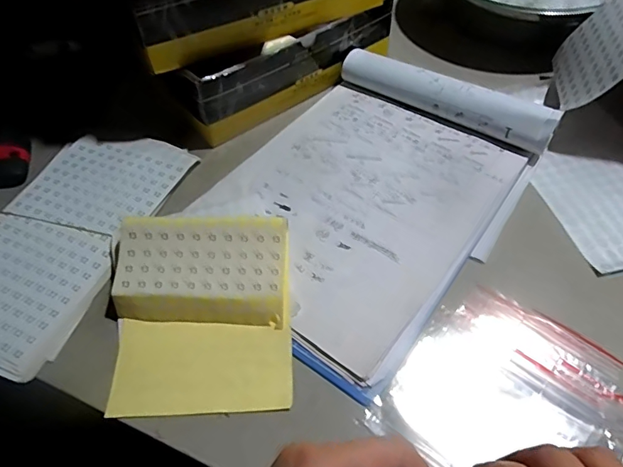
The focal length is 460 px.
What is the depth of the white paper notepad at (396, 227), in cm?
40.8
